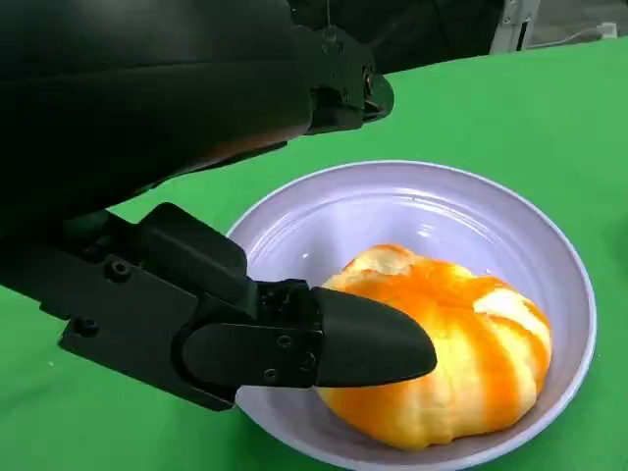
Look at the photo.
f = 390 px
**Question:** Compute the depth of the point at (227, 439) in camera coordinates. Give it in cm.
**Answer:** Around 17.4 cm.

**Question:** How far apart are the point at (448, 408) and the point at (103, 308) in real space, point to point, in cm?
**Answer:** Around 11.6 cm.

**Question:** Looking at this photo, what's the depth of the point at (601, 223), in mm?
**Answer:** Around 244 mm.

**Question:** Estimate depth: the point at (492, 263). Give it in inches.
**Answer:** Around 8.9 in.

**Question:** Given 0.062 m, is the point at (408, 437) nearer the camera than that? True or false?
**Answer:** False.

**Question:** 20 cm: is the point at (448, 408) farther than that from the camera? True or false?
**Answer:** False.

